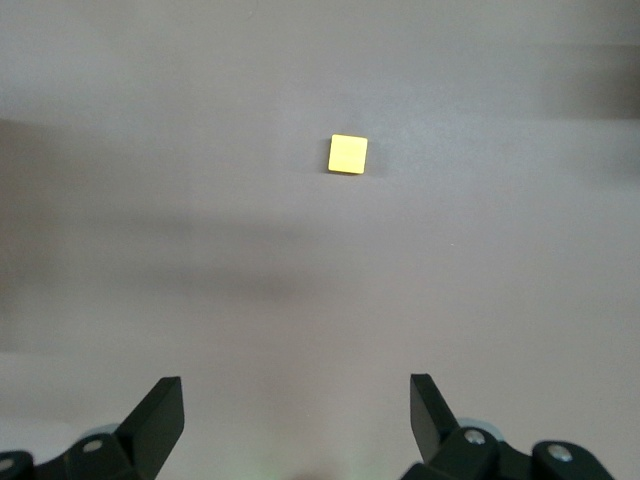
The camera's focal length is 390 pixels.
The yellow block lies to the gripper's right.
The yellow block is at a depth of 21.3 inches.
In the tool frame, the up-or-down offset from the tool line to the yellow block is 5.4 inches up.
